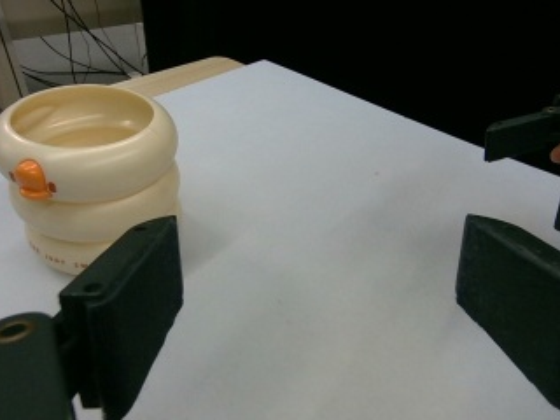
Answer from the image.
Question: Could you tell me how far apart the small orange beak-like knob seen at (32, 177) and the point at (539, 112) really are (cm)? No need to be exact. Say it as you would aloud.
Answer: thirty centimetres

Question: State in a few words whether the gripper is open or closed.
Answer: Open

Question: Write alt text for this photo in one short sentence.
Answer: A cream cup with an orange beak sits on a white table beside black gripper jaws.

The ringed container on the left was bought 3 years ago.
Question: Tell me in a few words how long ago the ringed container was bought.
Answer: 3 years ago

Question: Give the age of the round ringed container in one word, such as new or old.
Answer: Unknown; the photo can't show its age.

